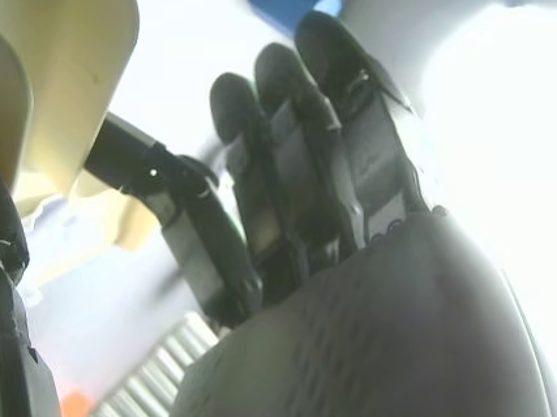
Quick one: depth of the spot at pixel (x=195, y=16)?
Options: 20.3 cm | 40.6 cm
20.3 cm
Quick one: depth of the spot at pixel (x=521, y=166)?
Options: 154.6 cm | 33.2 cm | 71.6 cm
33.2 cm
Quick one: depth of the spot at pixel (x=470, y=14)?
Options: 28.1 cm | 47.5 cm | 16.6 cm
28.1 cm
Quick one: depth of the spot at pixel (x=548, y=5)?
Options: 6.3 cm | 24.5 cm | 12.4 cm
24.5 cm
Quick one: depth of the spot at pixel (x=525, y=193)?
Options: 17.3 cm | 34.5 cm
34.5 cm
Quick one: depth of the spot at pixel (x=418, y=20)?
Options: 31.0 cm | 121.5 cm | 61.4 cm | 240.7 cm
31.0 cm
